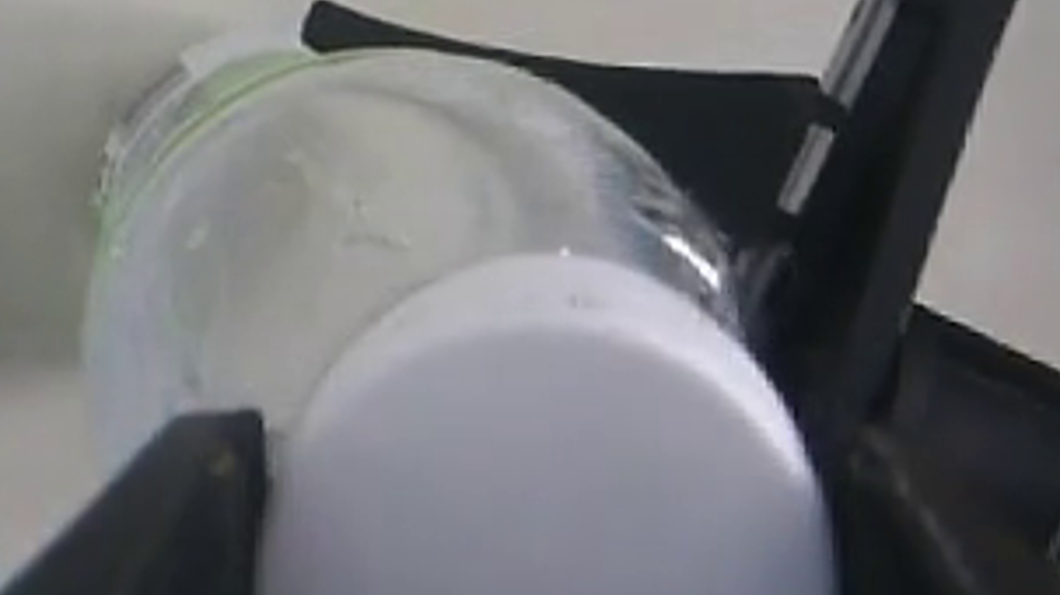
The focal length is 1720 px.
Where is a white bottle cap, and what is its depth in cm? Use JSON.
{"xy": [554, 572], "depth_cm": 9.8}
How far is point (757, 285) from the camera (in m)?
0.238
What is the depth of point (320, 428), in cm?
10.1
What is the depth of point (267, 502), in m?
0.103
